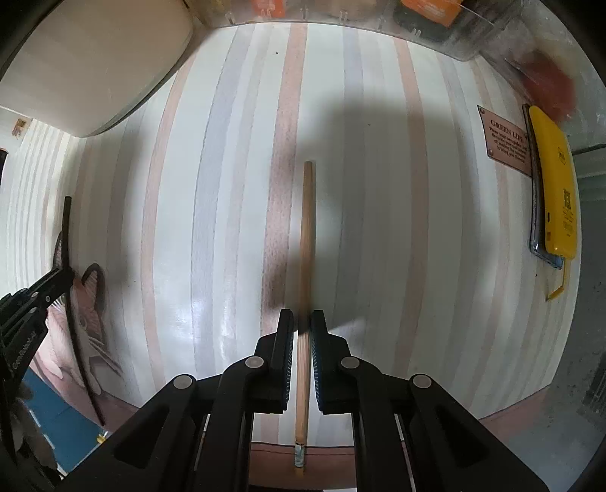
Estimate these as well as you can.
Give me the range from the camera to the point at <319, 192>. I'd estimate 11.6cm.
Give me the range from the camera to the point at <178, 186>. I'd estimate 11.4cm.
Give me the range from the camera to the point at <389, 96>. I'd estimate 11.2cm.
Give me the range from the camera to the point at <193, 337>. I'd estimate 12.3cm.
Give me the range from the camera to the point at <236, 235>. I'd estimate 11.7cm.
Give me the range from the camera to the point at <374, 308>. I'd estimate 12.0cm.
